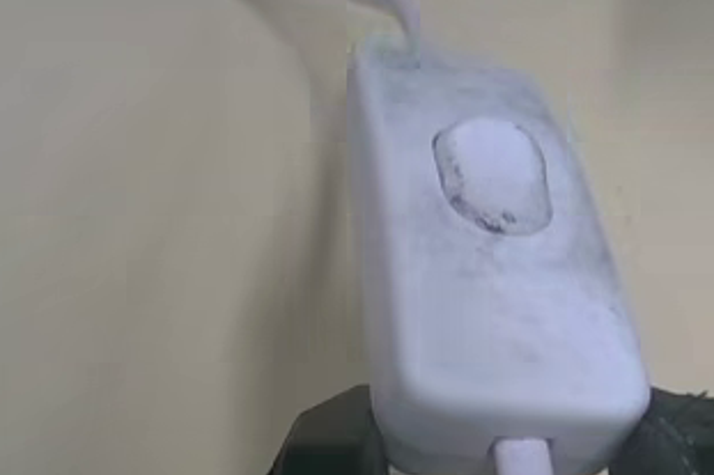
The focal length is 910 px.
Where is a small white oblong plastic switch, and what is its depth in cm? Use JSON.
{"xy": [499, 331], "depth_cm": 9.0}
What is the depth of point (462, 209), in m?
0.10
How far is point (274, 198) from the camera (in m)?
0.16
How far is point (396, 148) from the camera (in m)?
0.10
